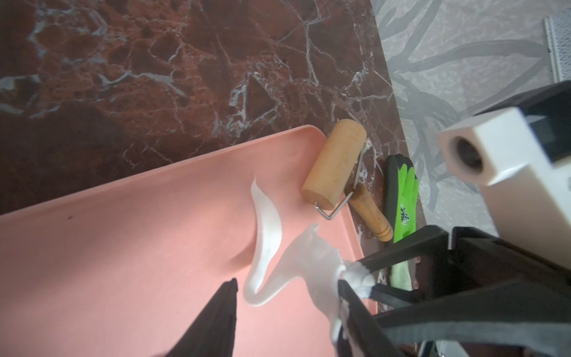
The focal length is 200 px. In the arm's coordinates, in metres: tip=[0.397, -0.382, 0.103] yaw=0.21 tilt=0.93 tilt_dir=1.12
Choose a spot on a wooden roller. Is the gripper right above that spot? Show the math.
Wooden roller: at (324, 185)
Spot straight below the gripper: (216, 264)
Gap right in the image ≈ 0.090 m
Gap up in the image ≈ 0.065 m
Image right, in the arm's axes = (cos(yaw), sin(yaw)) = (cos(0.21), sin(0.21)) = (0.978, 0.208)
Image up, in the arm's axes = (-sin(yaw), cos(yaw)) = (-0.208, 0.978)
Move = gap right × image right + gap up × image up = 0.090 × (0.978, 0.208) + 0.065 × (-0.208, 0.978) = (0.074, 0.082) m
Goal = tip + move = (0.397, -0.382) + (0.074, 0.082) = (0.471, -0.300) m
Length of the move = √(0.074² + 0.082²) = 0.110 m
Lined up (within 0.02 m)? 0.110 ≥ 0.02, so no
